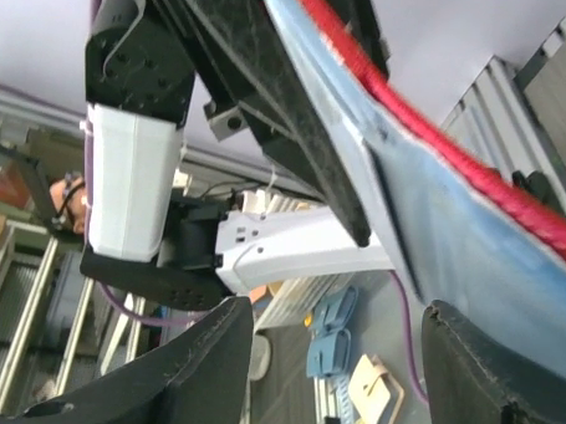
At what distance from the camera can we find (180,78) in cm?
30.2

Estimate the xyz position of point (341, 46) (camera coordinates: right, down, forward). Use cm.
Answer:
(1.3, -3.5, 11.4)

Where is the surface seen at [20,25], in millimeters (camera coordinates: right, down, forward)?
(-293, -210, 655)

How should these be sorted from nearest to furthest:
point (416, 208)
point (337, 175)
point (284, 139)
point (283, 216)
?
point (416, 208) → point (337, 175) → point (284, 139) → point (283, 216)

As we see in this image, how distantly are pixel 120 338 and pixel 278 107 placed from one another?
0.697 m

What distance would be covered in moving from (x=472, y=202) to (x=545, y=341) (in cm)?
3.1

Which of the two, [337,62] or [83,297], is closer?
[337,62]

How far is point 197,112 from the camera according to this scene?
2.457ft

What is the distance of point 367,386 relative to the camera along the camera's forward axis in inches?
28.36

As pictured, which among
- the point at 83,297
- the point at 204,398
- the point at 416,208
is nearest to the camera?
the point at 204,398

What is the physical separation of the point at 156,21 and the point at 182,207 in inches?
10.24

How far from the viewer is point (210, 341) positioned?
108 millimetres

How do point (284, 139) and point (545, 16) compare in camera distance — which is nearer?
point (284, 139)

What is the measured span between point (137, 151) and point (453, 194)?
284 millimetres

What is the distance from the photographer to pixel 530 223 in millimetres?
98

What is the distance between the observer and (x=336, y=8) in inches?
6.49

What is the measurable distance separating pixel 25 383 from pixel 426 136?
4.129 metres

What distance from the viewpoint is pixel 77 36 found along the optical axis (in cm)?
66.3

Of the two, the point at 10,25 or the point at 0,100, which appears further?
the point at 0,100

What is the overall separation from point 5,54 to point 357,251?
50.0cm

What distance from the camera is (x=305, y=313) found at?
3.417 ft

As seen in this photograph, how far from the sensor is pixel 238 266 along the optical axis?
0.477 meters

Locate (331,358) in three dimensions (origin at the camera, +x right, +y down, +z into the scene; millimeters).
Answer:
(78, 233, 840)
